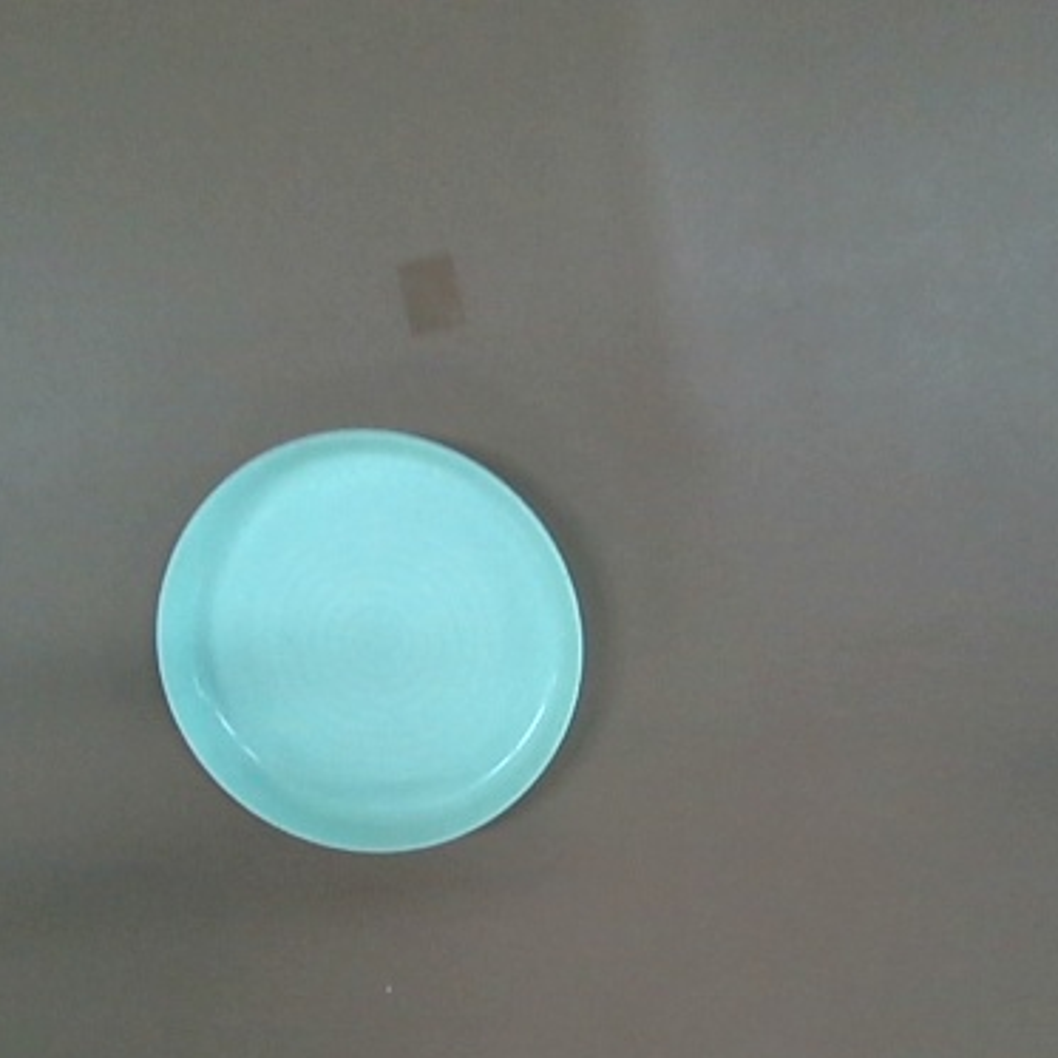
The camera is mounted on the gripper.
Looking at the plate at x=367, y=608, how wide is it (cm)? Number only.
18.7

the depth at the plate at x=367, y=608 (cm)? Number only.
48.7

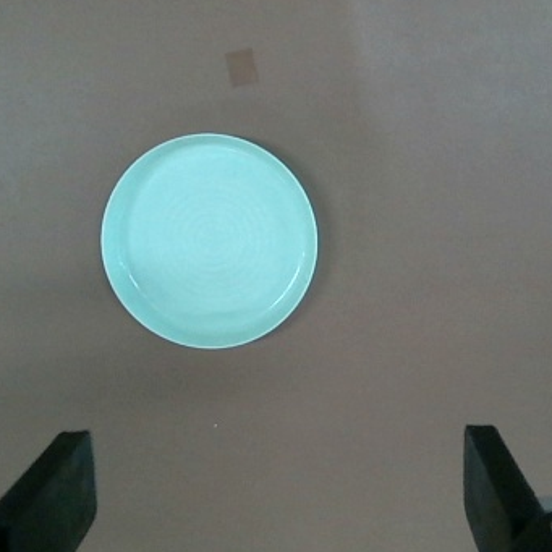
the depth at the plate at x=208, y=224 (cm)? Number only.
54.9

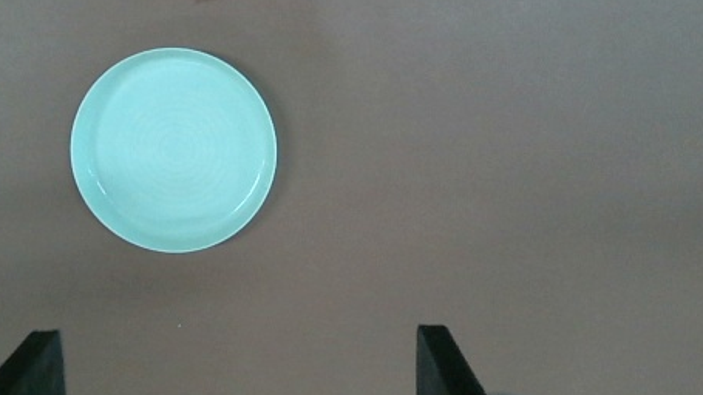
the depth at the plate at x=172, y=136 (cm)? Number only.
54.9

